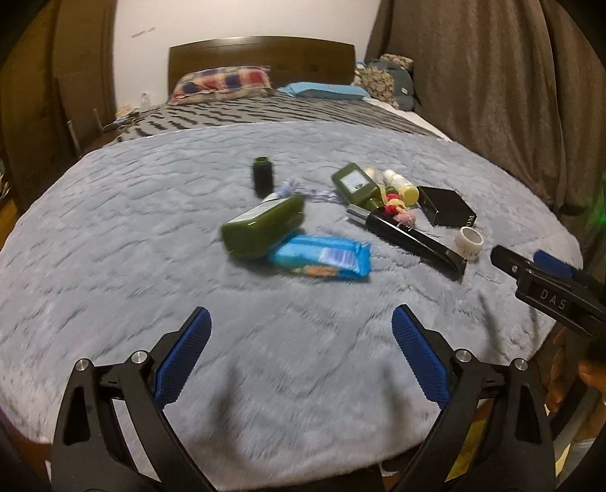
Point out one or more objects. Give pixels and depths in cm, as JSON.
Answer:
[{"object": "blue snack wrapper", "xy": [321, 257], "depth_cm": 19.3}, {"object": "wooden headboard", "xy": [261, 57], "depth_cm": 132.3}, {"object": "dark green bottle", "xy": [263, 227], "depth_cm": 18.9}, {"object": "grey-blue blanket", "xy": [152, 227], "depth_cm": 23.4}, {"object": "small dark jar", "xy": [263, 176], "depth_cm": 27.7}]

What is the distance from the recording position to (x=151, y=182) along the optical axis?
31.7 centimetres

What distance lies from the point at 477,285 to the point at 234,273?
24.1 centimetres

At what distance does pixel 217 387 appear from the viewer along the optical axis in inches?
4.88

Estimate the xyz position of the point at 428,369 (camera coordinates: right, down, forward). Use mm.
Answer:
(47, 48, 70)

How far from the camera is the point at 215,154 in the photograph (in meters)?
0.415

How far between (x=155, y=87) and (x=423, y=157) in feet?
6.352

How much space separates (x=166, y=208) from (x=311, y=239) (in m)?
0.197

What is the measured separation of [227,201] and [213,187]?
0.049 meters

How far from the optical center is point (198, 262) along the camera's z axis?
0.202 metres

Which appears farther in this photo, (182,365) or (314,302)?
(314,302)

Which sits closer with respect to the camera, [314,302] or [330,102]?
[314,302]

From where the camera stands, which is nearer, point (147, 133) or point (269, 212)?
point (269, 212)

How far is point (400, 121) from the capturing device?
37.81 inches

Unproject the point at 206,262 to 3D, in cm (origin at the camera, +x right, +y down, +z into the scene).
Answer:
(-9.0, 1.7, 20.4)

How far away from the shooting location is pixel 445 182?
1.306 ft

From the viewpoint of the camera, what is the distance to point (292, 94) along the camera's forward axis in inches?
49.95

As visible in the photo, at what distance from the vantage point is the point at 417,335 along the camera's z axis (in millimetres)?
84
